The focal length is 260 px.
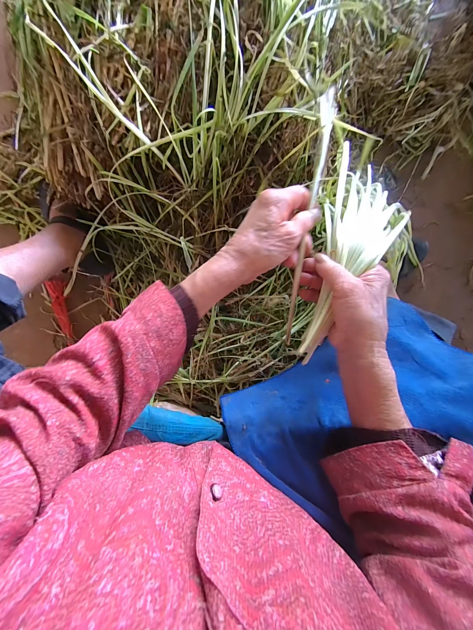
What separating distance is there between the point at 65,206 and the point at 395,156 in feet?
2.372

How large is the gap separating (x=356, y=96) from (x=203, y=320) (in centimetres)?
58.2

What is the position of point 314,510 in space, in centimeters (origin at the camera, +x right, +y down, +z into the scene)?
(8.1, 20.4, 27.4)

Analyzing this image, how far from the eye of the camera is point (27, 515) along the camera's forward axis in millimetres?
145

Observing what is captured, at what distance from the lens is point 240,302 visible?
1.809 feet

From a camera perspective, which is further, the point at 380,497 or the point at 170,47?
the point at 170,47

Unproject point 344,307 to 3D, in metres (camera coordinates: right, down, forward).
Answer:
(0.098, -0.007, 0.239)

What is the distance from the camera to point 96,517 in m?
0.165

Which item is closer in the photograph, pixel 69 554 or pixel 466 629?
pixel 69 554

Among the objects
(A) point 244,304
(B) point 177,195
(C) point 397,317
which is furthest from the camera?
(A) point 244,304

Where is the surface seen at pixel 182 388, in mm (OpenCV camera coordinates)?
(-111, 151, 538)

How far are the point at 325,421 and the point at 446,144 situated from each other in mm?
704

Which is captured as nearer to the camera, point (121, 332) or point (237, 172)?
point (121, 332)

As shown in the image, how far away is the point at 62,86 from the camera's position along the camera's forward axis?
1.308 feet

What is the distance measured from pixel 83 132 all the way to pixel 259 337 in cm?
45.9

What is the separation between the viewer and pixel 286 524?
0.658ft

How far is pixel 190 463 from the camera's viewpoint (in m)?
0.232

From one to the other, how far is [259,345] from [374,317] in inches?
12.89

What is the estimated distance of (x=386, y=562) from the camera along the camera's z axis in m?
0.210

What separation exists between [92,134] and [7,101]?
382mm

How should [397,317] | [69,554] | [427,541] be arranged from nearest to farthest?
[69,554]
[427,541]
[397,317]

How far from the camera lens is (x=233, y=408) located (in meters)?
0.414

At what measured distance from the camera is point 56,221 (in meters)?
0.487
